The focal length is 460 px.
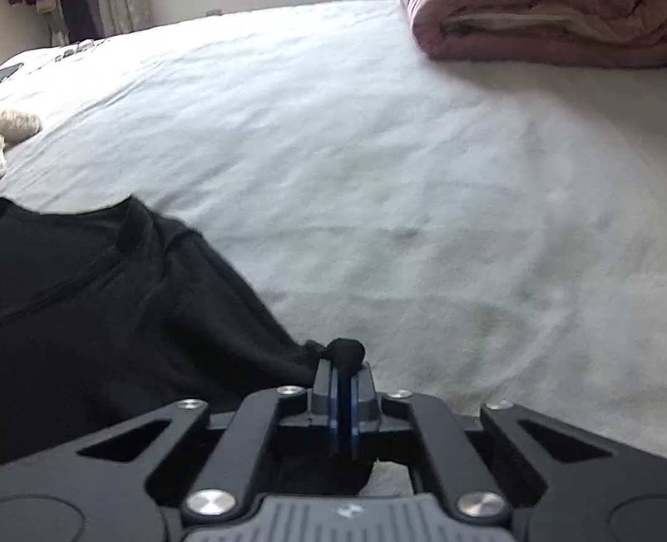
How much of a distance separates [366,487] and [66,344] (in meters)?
0.19

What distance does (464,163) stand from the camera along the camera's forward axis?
0.34 m

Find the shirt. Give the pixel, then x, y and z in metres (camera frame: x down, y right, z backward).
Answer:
(64, 318), at (0.030, -0.164, -0.246)

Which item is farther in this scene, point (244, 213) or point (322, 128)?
point (322, 128)

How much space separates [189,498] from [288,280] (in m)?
0.20

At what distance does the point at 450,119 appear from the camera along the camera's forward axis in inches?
16.16

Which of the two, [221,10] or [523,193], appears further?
[221,10]

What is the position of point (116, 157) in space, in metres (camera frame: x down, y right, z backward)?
(-0.116, -0.226, -0.432)

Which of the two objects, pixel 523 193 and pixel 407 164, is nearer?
pixel 523 193

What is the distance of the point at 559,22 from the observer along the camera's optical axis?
0.53 metres

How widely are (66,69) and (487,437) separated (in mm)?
1245

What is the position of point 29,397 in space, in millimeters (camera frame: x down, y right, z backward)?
(67, -161, -199)

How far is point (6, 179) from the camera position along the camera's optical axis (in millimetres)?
445

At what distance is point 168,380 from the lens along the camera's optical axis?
0.21 meters

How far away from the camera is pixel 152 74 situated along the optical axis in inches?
27.27

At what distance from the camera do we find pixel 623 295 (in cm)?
21.9

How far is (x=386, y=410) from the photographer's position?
0.338ft

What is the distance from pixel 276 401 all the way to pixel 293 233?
20.2cm
